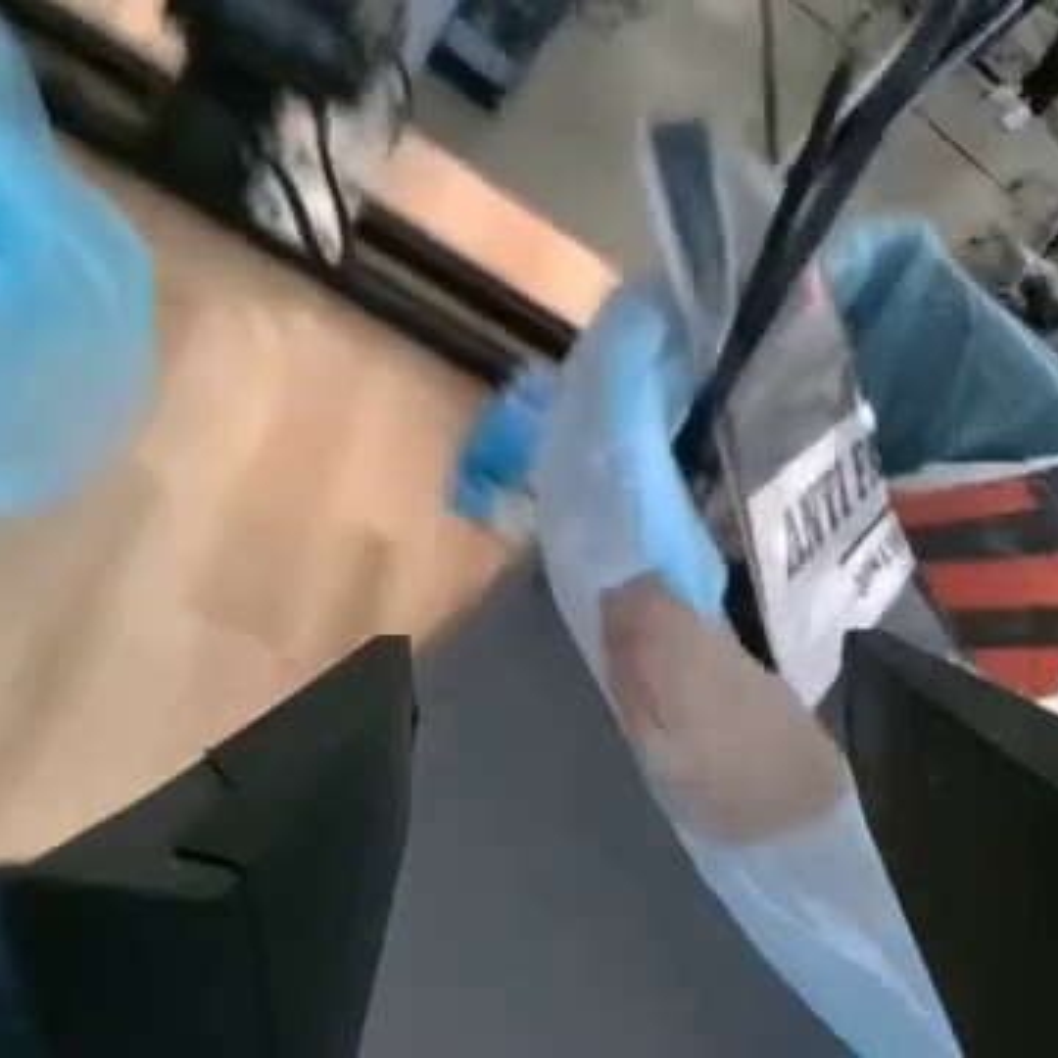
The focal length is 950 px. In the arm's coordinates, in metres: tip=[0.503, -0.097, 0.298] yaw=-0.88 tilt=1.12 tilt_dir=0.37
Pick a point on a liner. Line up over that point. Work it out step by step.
Liner: at (624, 442)
Spot straight below the gripper: (75, 1051)
Gap right in the image ≈ 0.008 m
Gap up in the image ≈ 0.053 m
Image right, in the arm's axes = (cos(yaw), sin(yaw)) = (cos(-0.88), sin(-0.88)) = (0.637, -0.771)
Image up, in the arm's axes = (-sin(yaw), cos(yaw)) = (0.771, 0.637)
Move = gap right × image right + gap up × image up = 0.008 × (0.637, -0.771) + 0.053 × (0.771, 0.637) = (0.046, 0.028) m
Goal = tip + move = (0.503, -0.097) + (0.046, 0.028) = (0.549, -0.069) m
Length of the move = √(0.046² + 0.028²) = 0.054 m
Lined up to begin with (within 0.02 m)? 0.054 ≥ 0.02, so no
